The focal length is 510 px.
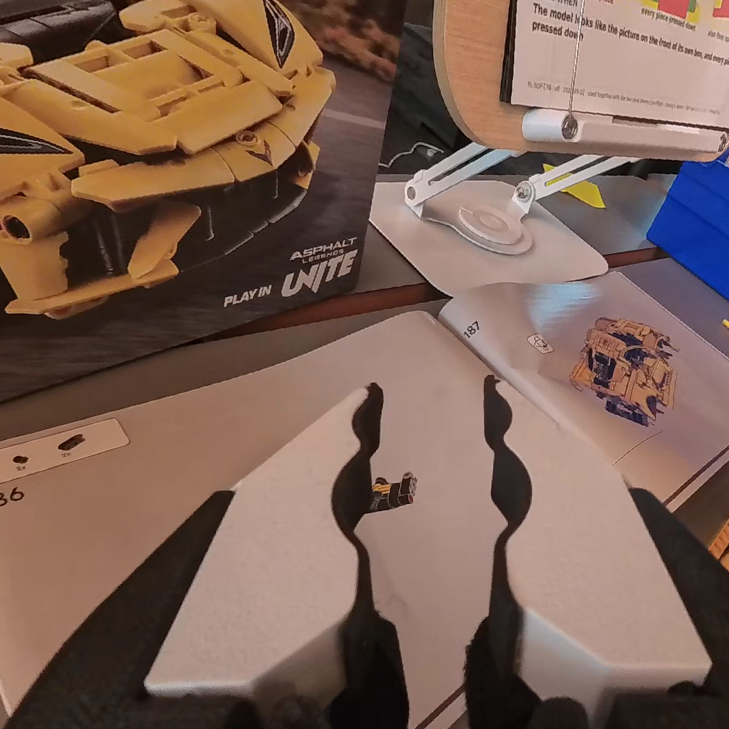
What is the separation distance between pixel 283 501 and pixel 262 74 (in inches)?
8.09

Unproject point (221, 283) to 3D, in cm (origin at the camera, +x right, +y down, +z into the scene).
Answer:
(-6.9, -3.8, 28.5)

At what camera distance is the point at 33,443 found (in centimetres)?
23.2

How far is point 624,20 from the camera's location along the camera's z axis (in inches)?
12.24

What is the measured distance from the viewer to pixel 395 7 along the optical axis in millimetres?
264

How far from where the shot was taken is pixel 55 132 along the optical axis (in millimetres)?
203

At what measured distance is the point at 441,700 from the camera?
0.591ft

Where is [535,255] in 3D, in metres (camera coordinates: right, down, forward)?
(0.162, -0.098, 0.471)

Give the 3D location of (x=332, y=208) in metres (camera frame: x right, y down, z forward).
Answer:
(-0.013, -0.084, 0.307)

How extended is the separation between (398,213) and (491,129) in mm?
172

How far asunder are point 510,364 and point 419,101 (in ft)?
8.623

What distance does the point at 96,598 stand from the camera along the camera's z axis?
190mm

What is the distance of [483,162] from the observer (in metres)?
0.379

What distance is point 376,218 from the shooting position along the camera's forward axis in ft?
1.462

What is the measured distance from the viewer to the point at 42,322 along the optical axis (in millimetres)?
235
